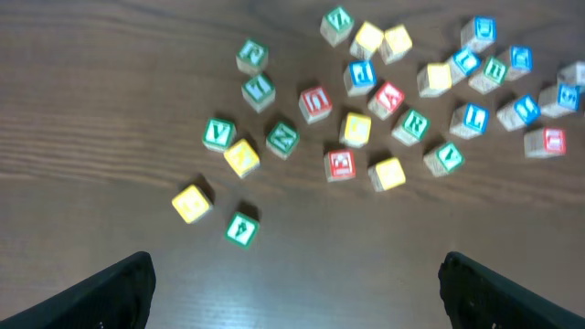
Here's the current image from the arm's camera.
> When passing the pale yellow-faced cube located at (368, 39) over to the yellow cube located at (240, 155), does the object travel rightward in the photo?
no
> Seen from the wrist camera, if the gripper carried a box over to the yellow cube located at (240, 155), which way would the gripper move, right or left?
left
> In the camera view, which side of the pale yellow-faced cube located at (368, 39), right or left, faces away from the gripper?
right
